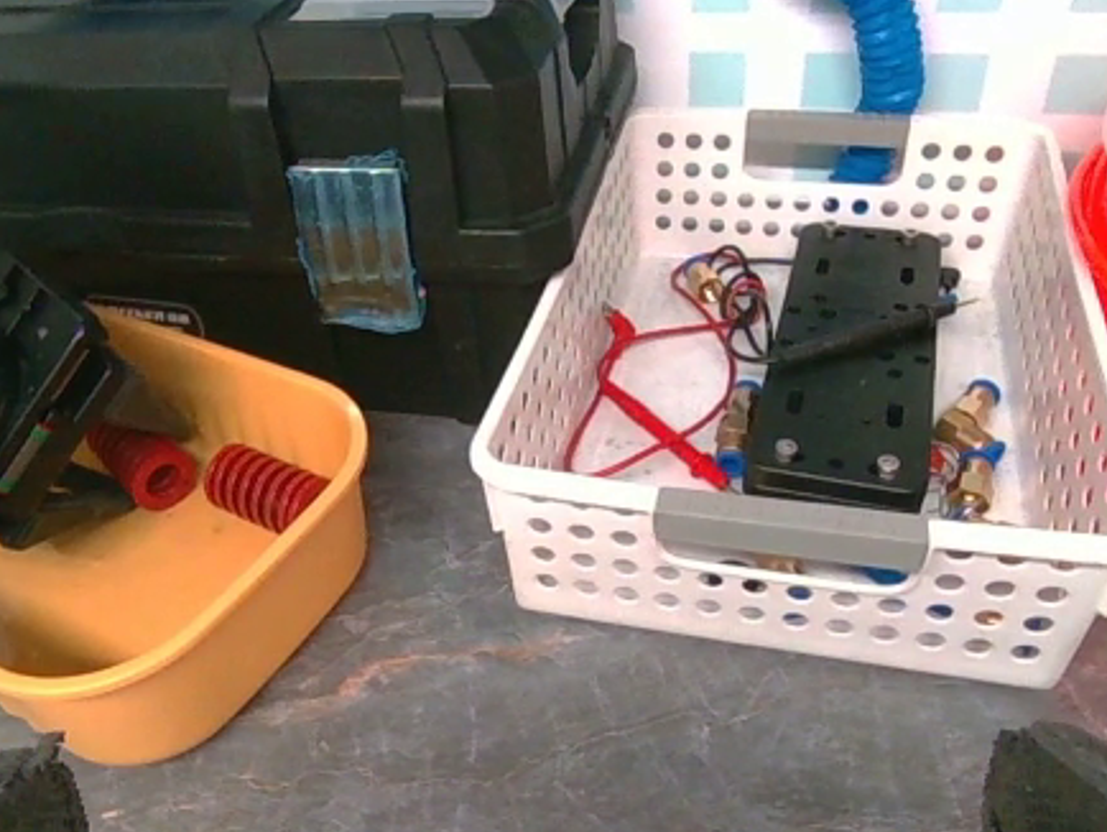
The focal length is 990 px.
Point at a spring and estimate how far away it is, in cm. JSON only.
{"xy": [256, 488], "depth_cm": 41.7}
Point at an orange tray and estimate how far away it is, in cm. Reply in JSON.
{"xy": [126, 636], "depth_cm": 39.0}
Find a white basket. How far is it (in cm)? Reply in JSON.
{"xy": [1003, 598], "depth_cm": 30.2}
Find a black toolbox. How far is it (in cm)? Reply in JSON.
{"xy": [325, 156], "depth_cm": 37.7}
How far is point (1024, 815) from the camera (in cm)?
8.7
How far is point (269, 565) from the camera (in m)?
0.322
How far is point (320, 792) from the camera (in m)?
0.330
